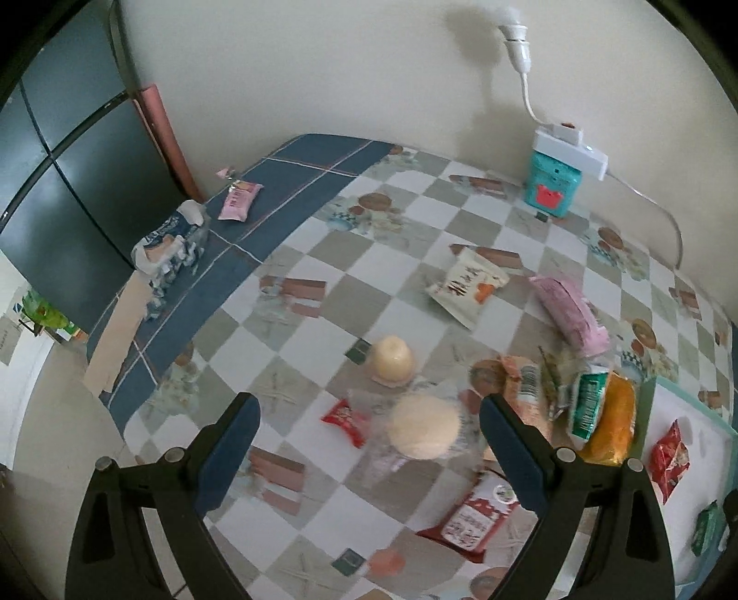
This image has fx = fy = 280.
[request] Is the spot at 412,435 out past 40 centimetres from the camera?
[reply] Nope
